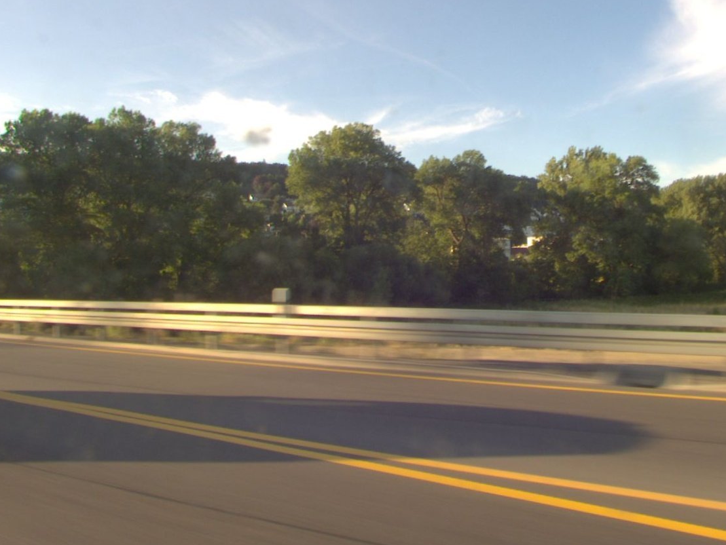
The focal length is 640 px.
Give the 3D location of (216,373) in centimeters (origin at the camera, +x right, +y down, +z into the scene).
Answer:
(-227, 151, 1031)

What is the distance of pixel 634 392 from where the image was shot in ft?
27.2

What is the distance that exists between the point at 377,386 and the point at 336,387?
1.86ft

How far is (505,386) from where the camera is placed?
874 centimetres

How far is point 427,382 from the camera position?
9245mm

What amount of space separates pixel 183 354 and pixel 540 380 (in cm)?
704

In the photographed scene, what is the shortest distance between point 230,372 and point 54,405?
9.50 ft

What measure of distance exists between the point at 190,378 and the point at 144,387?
0.97 m

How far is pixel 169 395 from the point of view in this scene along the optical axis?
27.4 feet

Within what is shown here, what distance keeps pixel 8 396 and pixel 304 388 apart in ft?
12.0

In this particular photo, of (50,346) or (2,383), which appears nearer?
(2,383)

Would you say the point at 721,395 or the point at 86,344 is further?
the point at 86,344

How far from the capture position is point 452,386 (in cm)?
882

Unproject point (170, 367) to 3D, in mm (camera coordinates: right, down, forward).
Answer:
(-3195, 1532, 11107)

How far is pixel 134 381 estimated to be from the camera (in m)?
9.56

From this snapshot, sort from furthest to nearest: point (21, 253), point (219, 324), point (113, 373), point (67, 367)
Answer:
point (21, 253)
point (219, 324)
point (67, 367)
point (113, 373)

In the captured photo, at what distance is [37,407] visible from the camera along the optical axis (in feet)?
25.5

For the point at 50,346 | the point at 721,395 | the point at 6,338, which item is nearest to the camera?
the point at 721,395

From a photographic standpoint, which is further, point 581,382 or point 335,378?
point 335,378

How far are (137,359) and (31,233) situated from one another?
263 feet

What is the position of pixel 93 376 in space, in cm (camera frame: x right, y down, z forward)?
(-410, 153, 1026)

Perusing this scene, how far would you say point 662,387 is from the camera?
9668 mm

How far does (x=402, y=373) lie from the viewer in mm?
10011
